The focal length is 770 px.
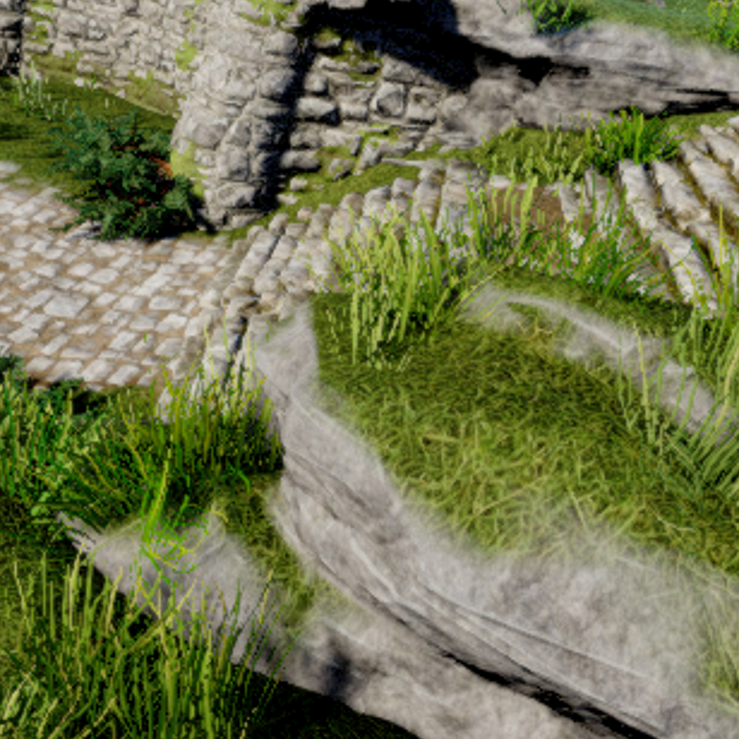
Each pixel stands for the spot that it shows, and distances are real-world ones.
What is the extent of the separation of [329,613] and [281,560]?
332 mm

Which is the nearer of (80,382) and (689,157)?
(80,382)

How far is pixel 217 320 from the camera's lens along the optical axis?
8.62 meters

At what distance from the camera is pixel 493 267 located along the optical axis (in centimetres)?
462

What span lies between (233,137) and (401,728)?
8.35m

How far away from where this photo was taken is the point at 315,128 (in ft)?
35.0

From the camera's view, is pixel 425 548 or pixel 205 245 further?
pixel 205 245

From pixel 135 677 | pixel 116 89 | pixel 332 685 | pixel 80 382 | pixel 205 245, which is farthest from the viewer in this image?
pixel 116 89

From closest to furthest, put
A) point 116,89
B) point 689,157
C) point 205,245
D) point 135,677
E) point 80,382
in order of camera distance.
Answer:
point 135,677 < point 80,382 < point 689,157 < point 205,245 < point 116,89

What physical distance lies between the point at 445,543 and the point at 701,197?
659cm

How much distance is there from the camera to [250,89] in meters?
10.1

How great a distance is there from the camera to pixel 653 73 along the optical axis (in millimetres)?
9519

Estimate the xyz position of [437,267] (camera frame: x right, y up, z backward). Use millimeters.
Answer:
(383, 618, -4465)

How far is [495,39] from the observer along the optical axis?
982 cm

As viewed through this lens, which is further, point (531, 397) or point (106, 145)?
point (106, 145)

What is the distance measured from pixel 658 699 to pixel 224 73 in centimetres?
937

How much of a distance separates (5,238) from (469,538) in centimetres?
874

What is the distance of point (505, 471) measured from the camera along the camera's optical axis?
318cm

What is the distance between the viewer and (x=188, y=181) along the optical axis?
10.6 m

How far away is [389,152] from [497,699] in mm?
8638

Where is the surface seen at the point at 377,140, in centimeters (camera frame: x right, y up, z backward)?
(10, 337, -1084)

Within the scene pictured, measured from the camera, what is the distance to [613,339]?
156 inches

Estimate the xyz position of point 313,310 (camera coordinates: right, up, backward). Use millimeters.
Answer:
(-361, 385, -4690)
